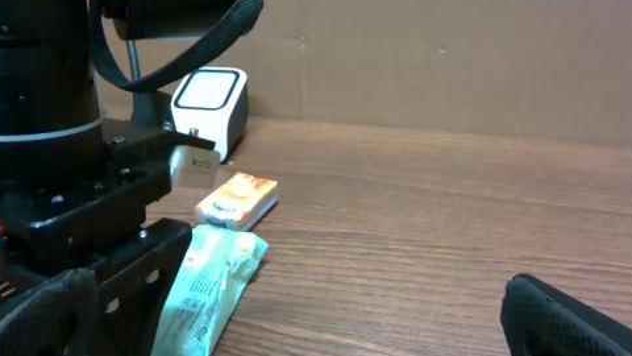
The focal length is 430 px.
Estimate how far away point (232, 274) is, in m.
0.331
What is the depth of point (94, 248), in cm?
15.9
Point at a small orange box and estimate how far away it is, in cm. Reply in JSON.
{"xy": [236, 201], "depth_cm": 40.9}
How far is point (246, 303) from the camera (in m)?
0.331
